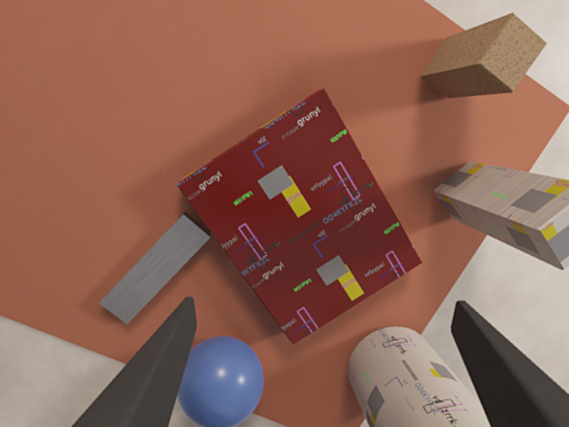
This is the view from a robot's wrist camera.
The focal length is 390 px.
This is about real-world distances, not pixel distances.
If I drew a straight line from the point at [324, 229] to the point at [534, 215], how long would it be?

About 11 centimeters

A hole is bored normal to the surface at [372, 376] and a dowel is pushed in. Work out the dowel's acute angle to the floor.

About 0 deg

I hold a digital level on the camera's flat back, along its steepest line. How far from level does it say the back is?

About 15 deg

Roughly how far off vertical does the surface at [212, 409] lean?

About 82 deg

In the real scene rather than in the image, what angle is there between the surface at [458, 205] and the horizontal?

About 90 deg

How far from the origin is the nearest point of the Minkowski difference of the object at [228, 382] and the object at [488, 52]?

About 21 centimeters

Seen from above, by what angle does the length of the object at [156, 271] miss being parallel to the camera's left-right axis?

About 46 deg

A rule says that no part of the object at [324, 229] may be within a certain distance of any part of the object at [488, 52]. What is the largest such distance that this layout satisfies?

About 6 centimeters

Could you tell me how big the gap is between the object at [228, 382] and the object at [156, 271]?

About 4 centimeters

